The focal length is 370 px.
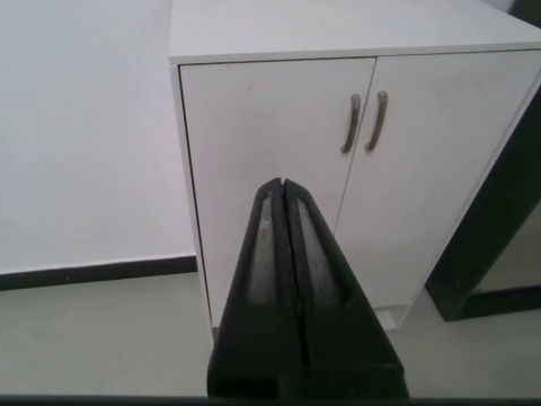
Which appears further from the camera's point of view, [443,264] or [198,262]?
[443,264]

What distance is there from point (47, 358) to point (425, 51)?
118.2 centimetres

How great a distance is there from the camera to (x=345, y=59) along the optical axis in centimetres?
50.1

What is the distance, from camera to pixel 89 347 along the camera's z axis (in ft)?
3.419

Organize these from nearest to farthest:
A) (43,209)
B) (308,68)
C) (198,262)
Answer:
(308,68) < (198,262) < (43,209)

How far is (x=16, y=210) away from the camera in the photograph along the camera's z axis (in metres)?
0.951

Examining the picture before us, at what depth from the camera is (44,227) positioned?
1.007 metres

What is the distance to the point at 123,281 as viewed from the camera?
1.197 meters

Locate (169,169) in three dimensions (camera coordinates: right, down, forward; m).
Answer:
(-0.264, -0.086, 0.950)

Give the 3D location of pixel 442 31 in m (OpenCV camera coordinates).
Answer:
(0.255, -0.256, 0.563)

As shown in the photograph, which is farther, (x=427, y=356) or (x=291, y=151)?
(x=427, y=356)

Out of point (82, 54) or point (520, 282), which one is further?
point (520, 282)

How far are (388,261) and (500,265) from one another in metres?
0.335

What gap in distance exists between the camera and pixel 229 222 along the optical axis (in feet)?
2.190

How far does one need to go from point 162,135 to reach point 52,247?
1.712 ft

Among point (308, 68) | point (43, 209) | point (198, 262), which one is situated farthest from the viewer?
point (43, 209)

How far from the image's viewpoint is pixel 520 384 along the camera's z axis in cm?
107.8

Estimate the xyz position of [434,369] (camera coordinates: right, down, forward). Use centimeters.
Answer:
(47.4, 48.3, 108.3)

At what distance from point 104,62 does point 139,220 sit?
45.7 centimetres

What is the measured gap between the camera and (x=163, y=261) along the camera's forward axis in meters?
1.172

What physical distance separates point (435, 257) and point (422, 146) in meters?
0.365

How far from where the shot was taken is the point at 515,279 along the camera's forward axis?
1059 mm

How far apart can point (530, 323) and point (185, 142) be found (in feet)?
4.143
